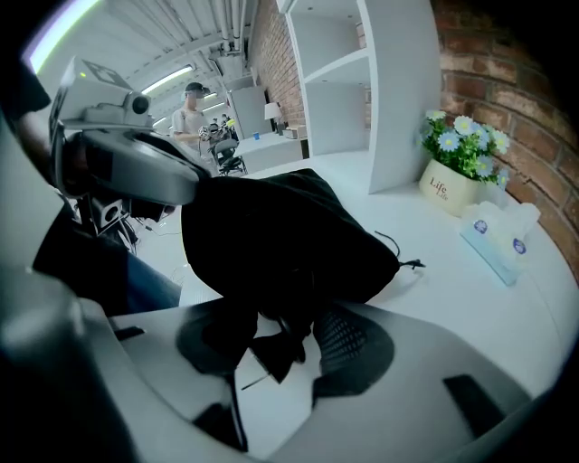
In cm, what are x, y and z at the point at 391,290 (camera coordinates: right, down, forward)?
(11.6, 7.2, 12.4)

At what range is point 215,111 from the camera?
9.848 ft

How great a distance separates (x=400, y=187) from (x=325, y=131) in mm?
296

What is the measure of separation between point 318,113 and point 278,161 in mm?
699

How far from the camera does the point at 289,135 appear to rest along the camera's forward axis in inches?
37.90

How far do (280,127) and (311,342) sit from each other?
1.50 meters

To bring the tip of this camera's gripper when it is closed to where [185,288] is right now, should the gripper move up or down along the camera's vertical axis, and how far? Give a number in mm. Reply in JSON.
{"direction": "down", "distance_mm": 42}

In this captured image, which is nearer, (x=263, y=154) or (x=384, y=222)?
(x=384, y=222)

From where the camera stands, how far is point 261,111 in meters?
1.69

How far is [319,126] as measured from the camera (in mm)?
374

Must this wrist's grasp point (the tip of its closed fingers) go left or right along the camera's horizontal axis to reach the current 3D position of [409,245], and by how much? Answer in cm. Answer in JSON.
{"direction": "right", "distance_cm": 18.0}

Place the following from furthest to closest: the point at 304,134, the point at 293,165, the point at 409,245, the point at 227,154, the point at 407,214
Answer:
the point at 227,154 > the point at 304,134 > the point at 293,165 > the point at 407,214 > the point at 409,245

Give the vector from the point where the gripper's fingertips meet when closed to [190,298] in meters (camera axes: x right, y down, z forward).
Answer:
(-0.133, 0.050, 0.051)

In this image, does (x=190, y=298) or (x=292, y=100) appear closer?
(x=190, y=298)

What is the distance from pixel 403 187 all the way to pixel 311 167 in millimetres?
251

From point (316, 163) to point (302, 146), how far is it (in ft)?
2.35

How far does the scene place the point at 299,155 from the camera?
39.75 inches

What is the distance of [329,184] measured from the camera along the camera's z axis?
11.82 inches

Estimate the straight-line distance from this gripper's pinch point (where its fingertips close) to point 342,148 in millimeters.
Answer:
517

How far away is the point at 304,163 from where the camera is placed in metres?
0.42

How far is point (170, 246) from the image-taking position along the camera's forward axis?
4.350 feet

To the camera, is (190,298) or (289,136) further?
(289,136)

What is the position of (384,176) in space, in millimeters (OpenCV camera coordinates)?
(191, -101, 231)

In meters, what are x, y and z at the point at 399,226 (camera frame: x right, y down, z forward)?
(0.177, -0.001, 0.182)

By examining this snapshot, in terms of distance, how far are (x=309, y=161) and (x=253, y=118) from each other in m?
2.05

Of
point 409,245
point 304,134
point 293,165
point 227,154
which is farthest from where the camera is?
point 227,154

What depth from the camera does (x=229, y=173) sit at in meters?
2.44
